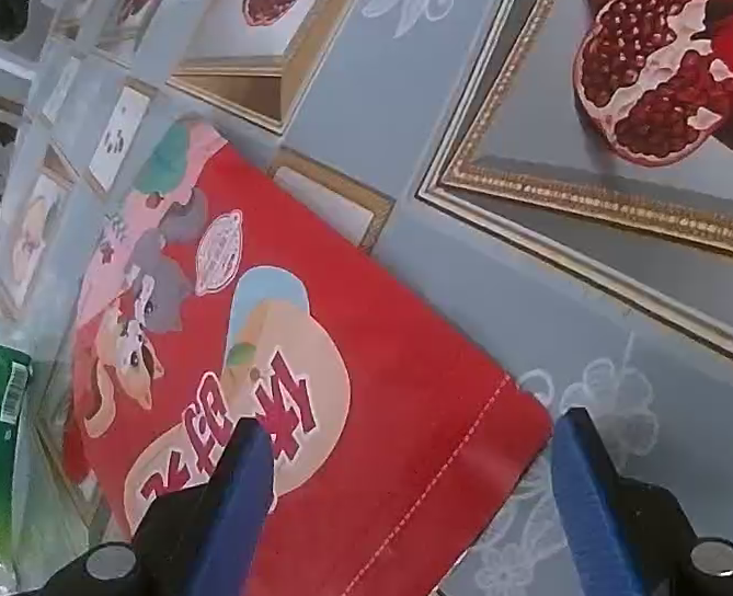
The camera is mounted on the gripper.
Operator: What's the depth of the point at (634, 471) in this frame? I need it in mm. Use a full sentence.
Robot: The point at (634, 471) is at a depth of 111 millimetres.
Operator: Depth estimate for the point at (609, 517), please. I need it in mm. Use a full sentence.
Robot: The point at (609, 517) is at a depth of 87 millimetres.
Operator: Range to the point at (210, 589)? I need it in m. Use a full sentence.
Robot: The point at (210, 589) sits 0.086 metres from the camera.
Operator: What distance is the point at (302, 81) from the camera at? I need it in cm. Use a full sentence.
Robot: Measured from the camera, the point at (302, 81) is 22.8 centimetres away.
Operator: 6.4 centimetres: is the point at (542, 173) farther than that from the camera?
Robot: Yes
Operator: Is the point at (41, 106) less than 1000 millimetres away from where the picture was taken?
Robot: Yes
